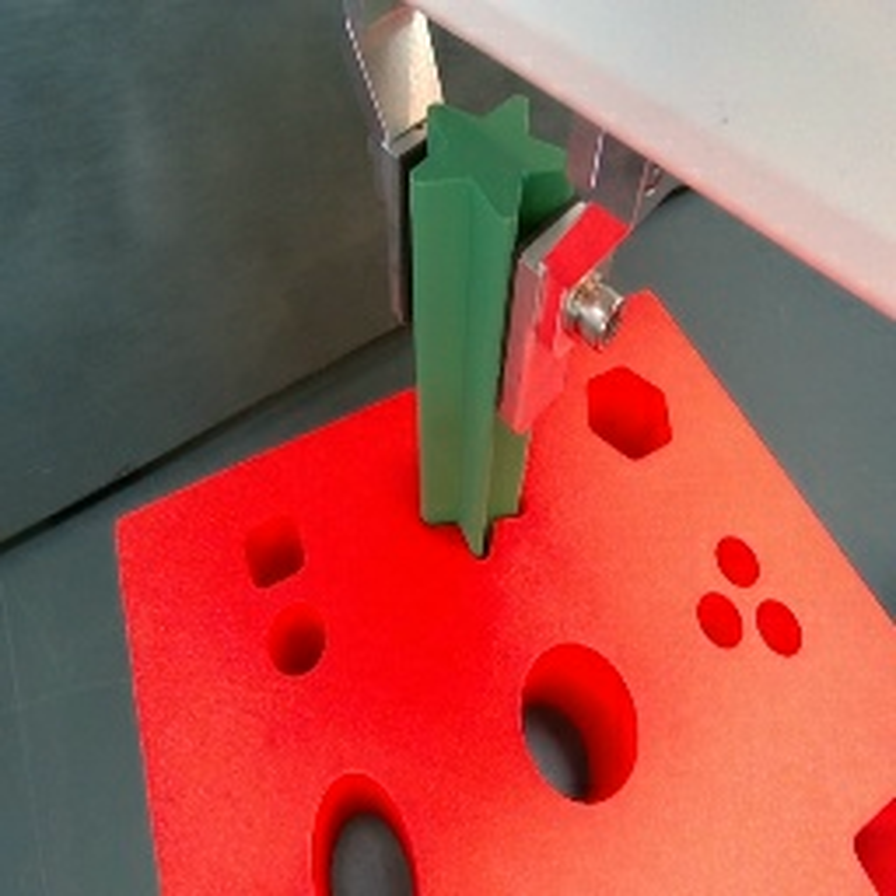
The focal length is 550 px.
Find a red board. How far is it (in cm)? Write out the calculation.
Location: (309, 656)
Opposite edges: (127, 595), (869, 595)
Size in pixels = 869 − 127 = 742 px
Real size ≈ 24.3 cm
Depth = focal length × real size ÷ size in pixels = 550 × 24.3 ÷ 742 = 18.0 cm
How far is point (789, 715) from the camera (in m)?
0.165
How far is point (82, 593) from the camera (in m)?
0.221
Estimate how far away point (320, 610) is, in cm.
17.2
